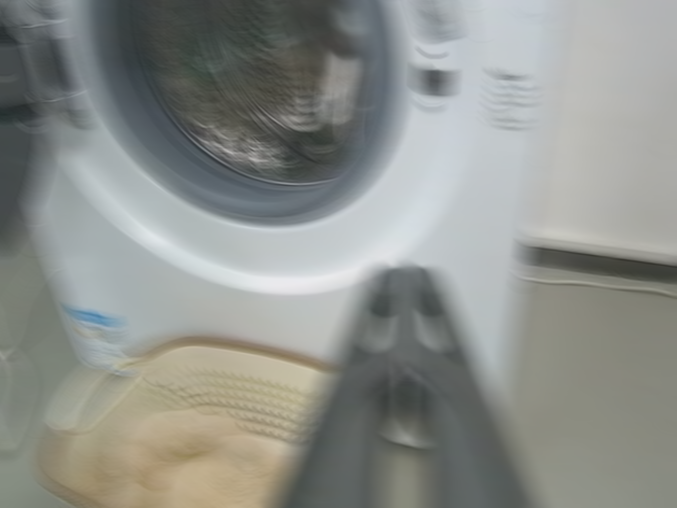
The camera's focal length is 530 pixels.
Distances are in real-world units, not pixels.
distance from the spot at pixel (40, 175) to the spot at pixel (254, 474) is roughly 43.4 centimetres
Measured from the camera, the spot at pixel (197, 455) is 57.4 centimetres away.
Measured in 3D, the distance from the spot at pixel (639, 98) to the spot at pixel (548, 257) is 34.8 centimetres.
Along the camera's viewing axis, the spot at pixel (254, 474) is 57.4 centimetres out.
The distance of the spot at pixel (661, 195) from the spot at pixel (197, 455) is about 87.1 centimetres.
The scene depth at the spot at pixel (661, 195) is 91.1 centimetres.
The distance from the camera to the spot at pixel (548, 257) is 105.0 centimetres.
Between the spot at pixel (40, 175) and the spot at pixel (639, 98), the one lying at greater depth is the spot at pixel (639, 98).
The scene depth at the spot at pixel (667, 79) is 81.9 centimetres.
